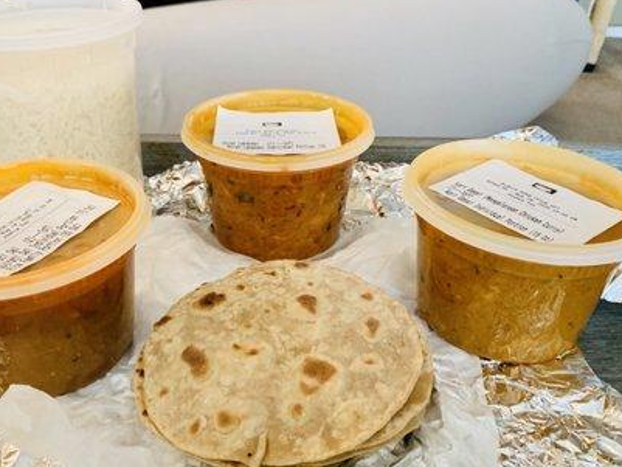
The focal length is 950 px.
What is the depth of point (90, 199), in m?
0.465
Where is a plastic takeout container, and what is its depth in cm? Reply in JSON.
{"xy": [28, 303], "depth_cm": 41.0}
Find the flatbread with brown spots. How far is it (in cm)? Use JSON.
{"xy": [369, 446], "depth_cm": 38.8}
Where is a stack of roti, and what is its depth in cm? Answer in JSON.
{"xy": [284, 370], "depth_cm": 40.8}
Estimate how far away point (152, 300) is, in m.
0.504
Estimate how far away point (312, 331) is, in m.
0.426
